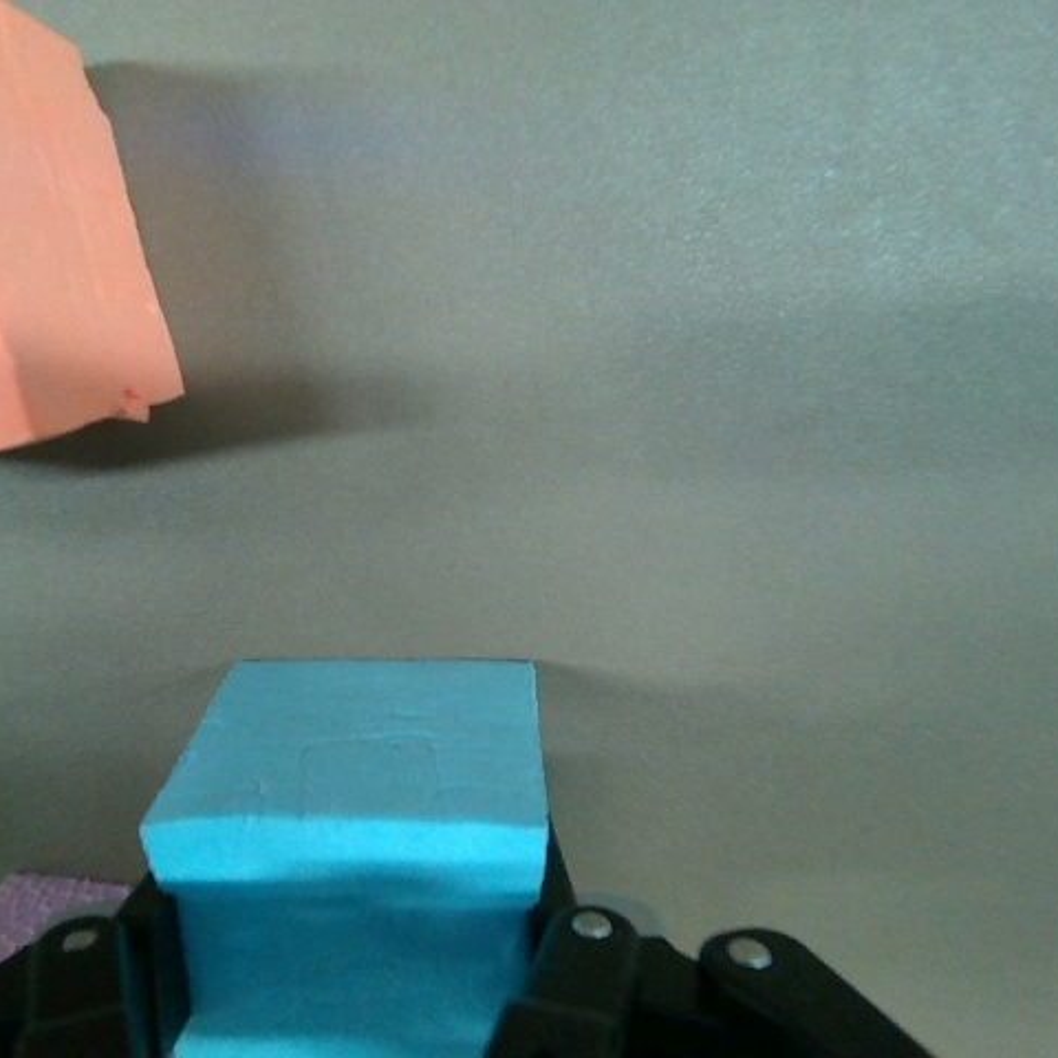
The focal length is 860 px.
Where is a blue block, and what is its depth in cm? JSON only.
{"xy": [342, 832], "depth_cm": 11.9}
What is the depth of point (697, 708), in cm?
17.1
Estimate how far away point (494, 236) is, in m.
0.152
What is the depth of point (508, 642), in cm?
17.0
